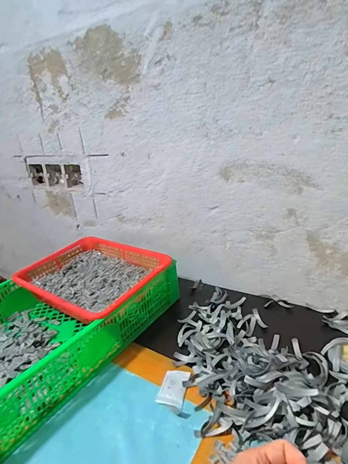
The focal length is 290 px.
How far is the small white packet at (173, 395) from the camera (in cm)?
46.5
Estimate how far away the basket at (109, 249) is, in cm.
66.3
